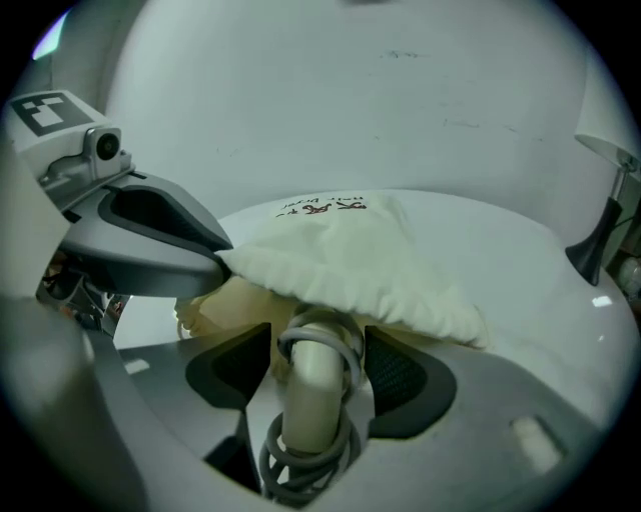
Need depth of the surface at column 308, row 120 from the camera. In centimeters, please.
Around 29.1 cm.

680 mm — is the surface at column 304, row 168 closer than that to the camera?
yep

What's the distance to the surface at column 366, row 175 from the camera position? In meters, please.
Depth: 0.341 m.

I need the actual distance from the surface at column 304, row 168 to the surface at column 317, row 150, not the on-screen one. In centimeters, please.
About 6.1 cm apart.

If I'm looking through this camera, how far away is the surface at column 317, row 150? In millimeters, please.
Roughly 336 mm from the viewpoint.

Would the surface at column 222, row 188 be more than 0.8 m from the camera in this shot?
nope

